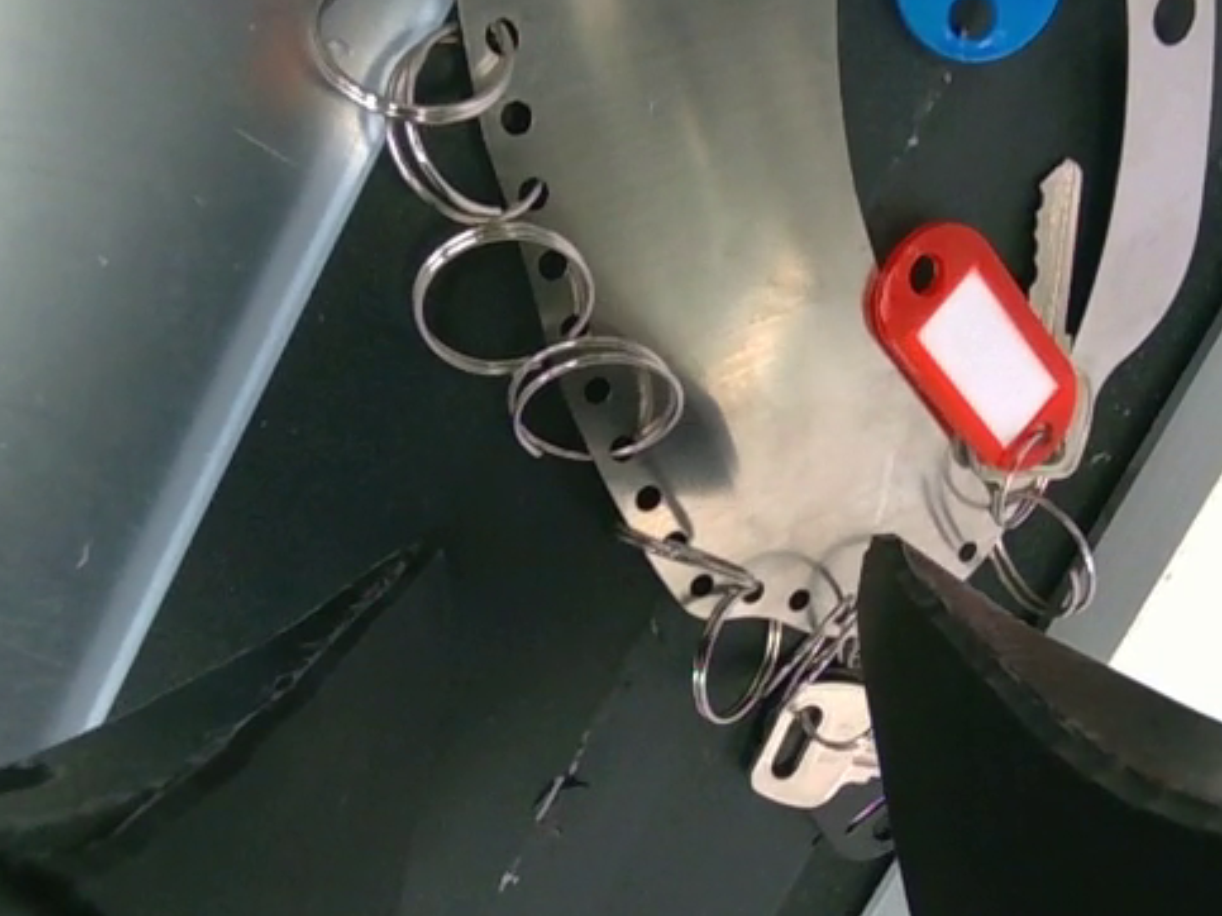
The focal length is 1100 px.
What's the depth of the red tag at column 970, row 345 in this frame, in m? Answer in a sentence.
Measured from the camera, the red tag at column 970, row 345 is 0.174 metres away.
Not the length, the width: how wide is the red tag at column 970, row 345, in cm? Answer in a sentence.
The real-world width of the red tag at column 970, row 345 is close to 2.5 centimetres.
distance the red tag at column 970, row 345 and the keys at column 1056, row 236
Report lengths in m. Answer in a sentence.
The distance of the red tag at column 970, row 345 from the keys at column 1056, row 236 is about 0.024 metres.
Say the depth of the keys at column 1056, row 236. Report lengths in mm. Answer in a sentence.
The camera sees the keys at column 1056, row 236 at a depth of 179 millimetres.
